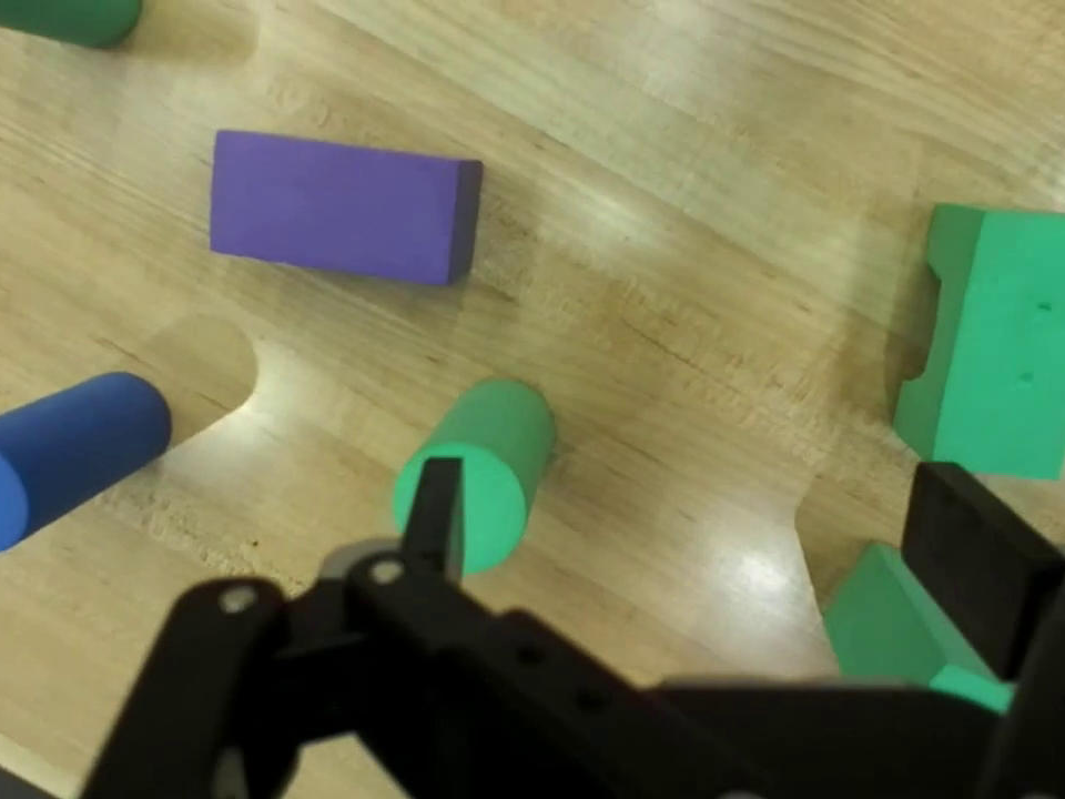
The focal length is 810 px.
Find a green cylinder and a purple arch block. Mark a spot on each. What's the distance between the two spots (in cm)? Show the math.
Green cylinder: at (498, 476), depth ≈ 22.0 cm
Purple arch block: at (332, 204), depth ≈ 24.1 cm
Offset across the image ≈ 9.3 cm
Depth offset = 24.1 - 22.0 = 2.1 cm
Total distance = sqrt(offset across the image^2 + depth offset^2) = sqrt(9.3^2 + 2.1^2) = 9.5 cm
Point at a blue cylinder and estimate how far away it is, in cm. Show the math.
Position in the image: (48, 454)
Edges: (21, 406), (65, 514)
Size in the image = sqrt((65 - 21)^2 + (514 - 406)^2) = 117 px
Actual size ≈ 3.8 cm
Distance = focal length * actual size / size in the image = 810 * 3.8 / 117 = 26.3 cm
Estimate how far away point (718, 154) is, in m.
0.260
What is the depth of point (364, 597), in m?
0.108
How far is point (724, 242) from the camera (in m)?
0.267
